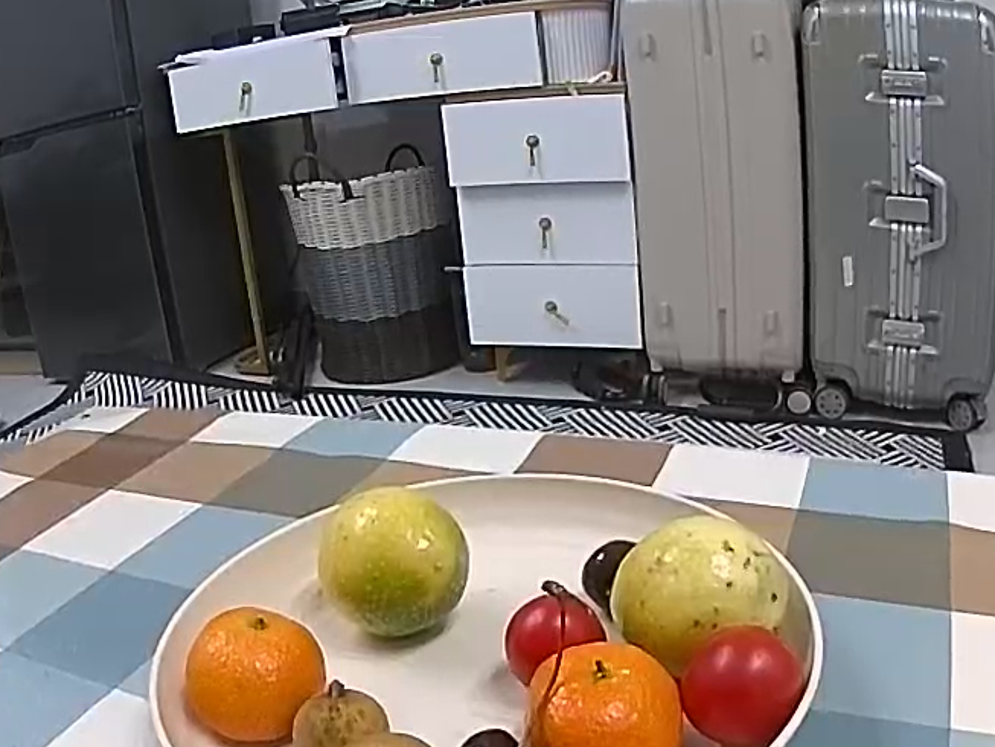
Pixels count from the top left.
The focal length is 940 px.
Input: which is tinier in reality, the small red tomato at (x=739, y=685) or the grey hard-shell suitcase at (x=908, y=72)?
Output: the small red tomato
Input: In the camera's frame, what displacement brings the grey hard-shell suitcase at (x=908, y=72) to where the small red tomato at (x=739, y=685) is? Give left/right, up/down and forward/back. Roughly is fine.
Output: 0.67 m to the left; 0.73 m down; 0.99 m back
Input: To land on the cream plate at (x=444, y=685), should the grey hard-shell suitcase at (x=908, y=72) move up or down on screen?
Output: down
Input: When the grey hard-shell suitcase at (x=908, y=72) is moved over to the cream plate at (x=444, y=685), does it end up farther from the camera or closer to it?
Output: closer
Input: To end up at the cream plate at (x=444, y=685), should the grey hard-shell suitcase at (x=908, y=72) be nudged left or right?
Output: left
